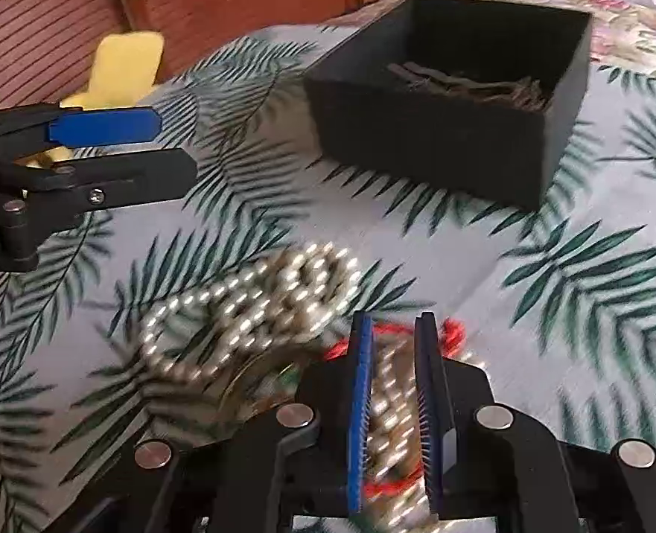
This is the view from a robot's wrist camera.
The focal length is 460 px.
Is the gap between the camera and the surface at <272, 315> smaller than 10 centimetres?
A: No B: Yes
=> A: No
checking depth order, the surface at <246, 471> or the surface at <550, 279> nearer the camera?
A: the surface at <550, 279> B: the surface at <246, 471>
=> B: the surface at <246, 471>
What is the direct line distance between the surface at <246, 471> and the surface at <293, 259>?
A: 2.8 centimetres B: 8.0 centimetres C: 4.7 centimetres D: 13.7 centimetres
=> D: 13.7 centimetres
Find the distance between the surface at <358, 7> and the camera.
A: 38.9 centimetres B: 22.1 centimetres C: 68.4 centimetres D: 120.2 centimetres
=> D: 120.2 centimetres
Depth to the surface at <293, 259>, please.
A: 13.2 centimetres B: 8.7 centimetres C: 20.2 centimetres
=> C: 20.2 centimetres
